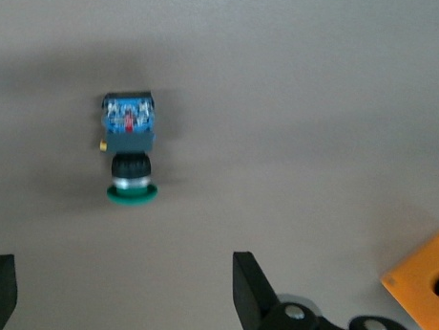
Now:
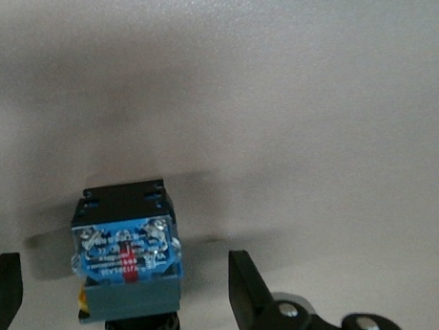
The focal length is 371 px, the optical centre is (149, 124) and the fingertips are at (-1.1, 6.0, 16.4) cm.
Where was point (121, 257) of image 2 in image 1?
[125, 118]
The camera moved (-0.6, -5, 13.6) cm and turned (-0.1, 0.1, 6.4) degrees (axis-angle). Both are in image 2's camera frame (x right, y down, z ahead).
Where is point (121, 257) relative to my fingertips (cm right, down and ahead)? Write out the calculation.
In image 1: (125, 118)
Lens distortion: small
Without the rotation = (125, 118) rotated by (0.1, -0.1, -6.4) degrees = (124, 120)
Shift in y = 120 - 257 = -137 px
Pixels from centre = 120 - 124 = -4 px
Depth = (focal length * move down - pixels from centre * move ahead) / shift = (371 * (-5) - (-4) * 13.6) / (-137) = (-1855 - (-54.4)) / (-137) = -1800.6 / (-137) = 13.1 cm
Right of the camera = (x - centre x) * depth / focal length = (121 - 149) * 13.1 / 371 = -1.0 cm
Down from the camera = (y - centre y) * depth / focal length = (257 - 124) * 13.1 / 371 = 4.7 cm
Offset = (right, down, depth) - fingertips = (-1.0, 4.7, 13.1) - (-1.1, 6.0, 16.4) = (0.1, -1.3, -3.3) cm
Between the fingers? maybe
